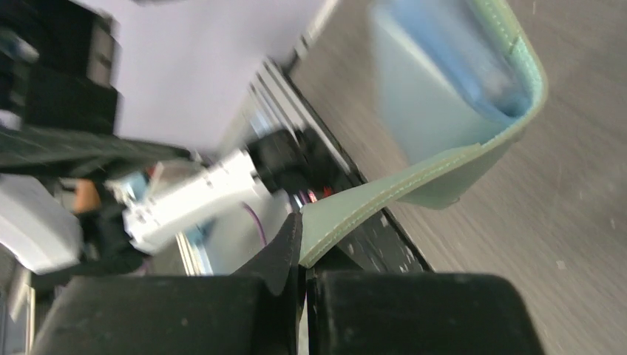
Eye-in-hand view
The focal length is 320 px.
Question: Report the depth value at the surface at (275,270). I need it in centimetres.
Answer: Looks like 8.2 cm.

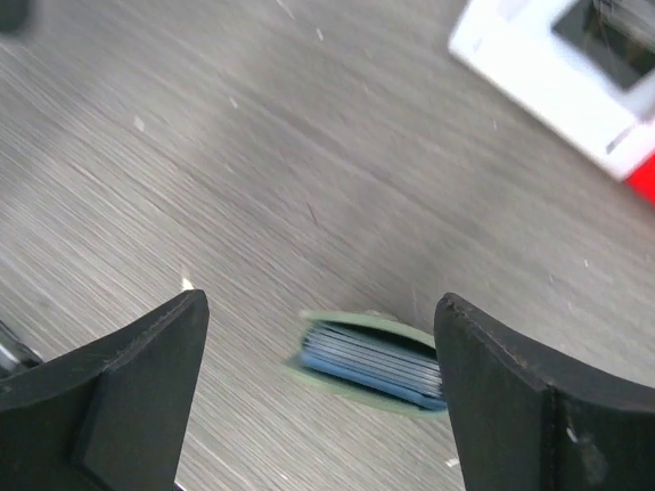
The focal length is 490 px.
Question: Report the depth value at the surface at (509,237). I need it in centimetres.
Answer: Looks like 28.7 cm.

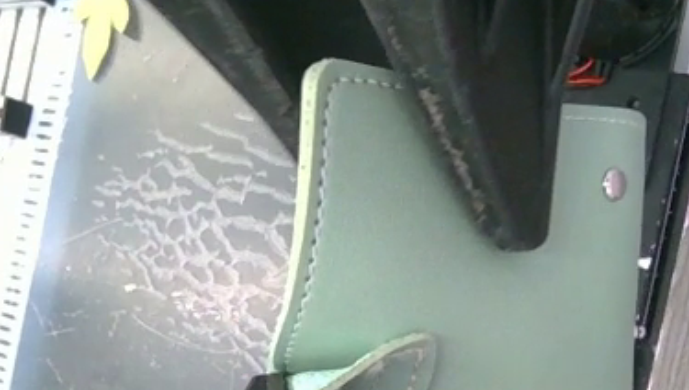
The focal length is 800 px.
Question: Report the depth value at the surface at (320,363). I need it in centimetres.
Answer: Looks like 12.8 cm.

